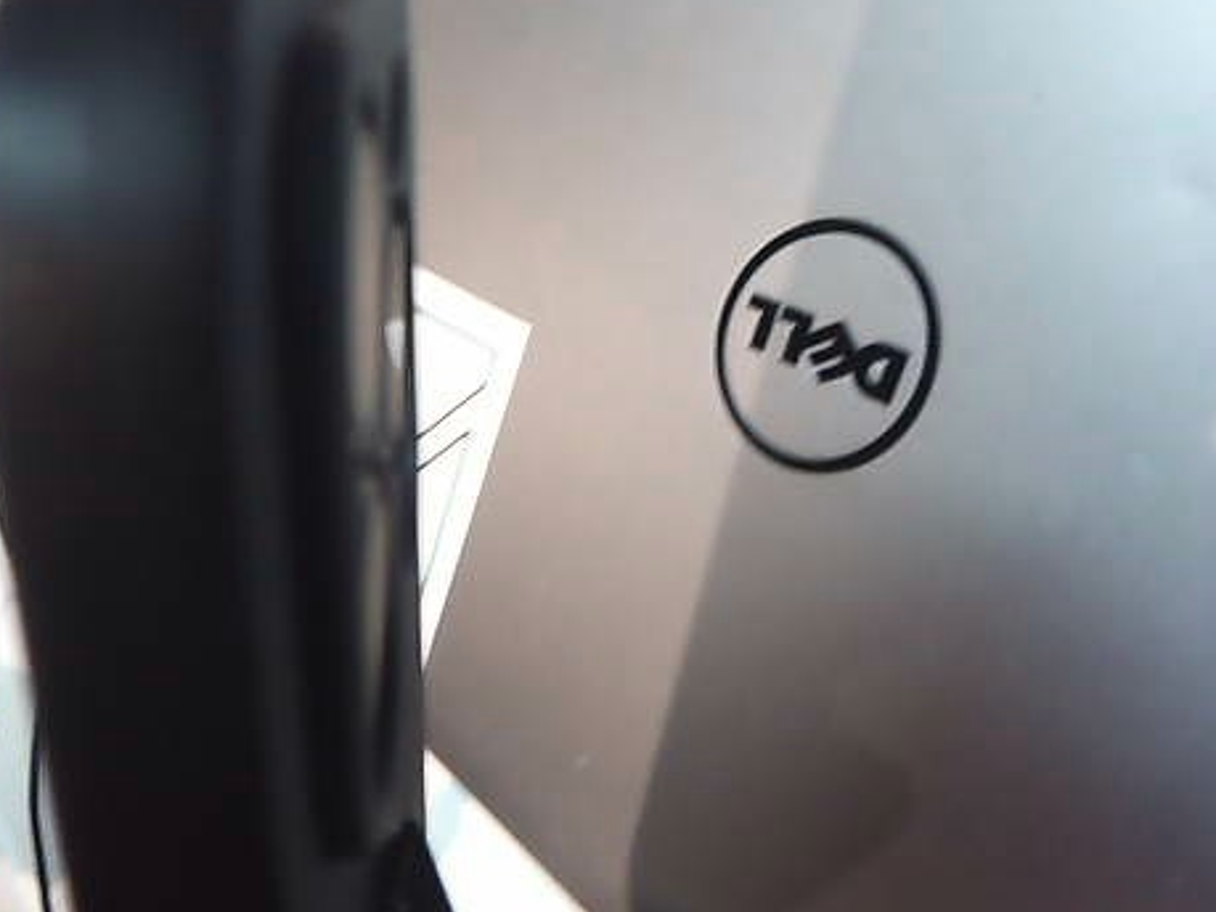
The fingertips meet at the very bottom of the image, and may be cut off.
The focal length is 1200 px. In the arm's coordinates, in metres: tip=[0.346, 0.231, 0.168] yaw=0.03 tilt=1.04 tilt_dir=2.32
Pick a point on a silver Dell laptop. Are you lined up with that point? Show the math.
Silver Dell laptop: at (849, 112)
Spot straight below the gripper: (982, 767)
Gap right in the image ≈ -0.015 m
Gap up in the image ≈ 0.098 m
Image right, in the arm's axes = (cos(yaw), sin(yaw)) = (cos(0.03), sin(0.03)) = (1.000, 0.030)
Image up, in the arm's axes = (-sin(yaw), cos(yaw)) = (-0.030, 1.000)
Move = gap right × image right + gap up × image up = -0.015 × (1.000, 0.030) + 0.098 × (-0.030, 1.000) = (-0.018, 0.098) m
New position = tip + move = (0.346, 0.231) + (-0.018, 0.098) = (0.328, 0.329) m
Distance to move = √((-0.018)² + 0.098²) = 0.100 m
Lined up (within 0.02 m)? 0.100 ≥ 0.02, so no
